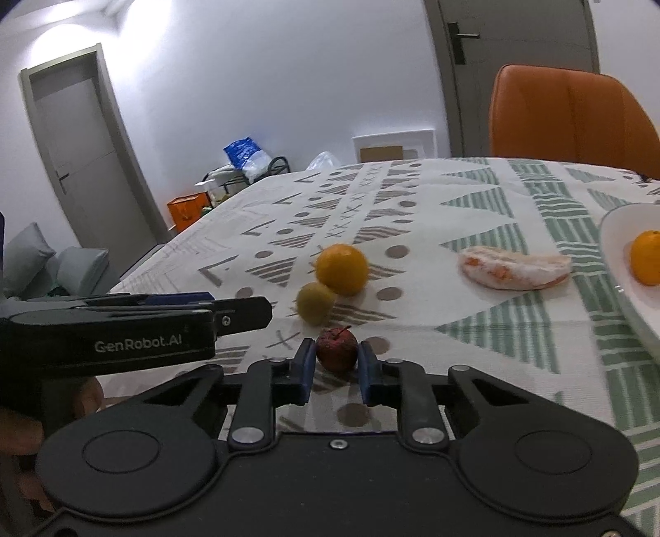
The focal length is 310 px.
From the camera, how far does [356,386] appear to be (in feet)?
0.53

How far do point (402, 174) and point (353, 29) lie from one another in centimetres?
142.8

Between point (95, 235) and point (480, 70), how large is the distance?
2.87 metres

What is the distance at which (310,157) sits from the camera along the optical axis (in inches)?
71.73

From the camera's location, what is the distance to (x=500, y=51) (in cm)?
106.1

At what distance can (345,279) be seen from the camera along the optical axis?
0.21 m

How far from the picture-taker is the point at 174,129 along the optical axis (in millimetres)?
2005

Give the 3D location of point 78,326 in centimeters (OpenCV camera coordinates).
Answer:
(-8.5, 1.7, 7.2)

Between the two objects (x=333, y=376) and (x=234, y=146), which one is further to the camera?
(x=234, y=146)

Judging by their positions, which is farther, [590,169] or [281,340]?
[590,169]

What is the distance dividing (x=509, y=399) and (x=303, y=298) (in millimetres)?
153

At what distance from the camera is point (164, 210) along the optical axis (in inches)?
98.22

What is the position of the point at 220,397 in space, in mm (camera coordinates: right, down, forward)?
(-36, 37, 82)

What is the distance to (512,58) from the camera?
1.06 metres

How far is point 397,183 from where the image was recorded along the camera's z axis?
1.230ft

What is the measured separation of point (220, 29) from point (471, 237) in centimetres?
212.7

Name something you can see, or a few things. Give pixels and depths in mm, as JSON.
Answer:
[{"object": "small dark red fruit", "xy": [336, 346], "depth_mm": 130}]

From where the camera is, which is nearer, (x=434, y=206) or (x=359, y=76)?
(x=434, y=206)
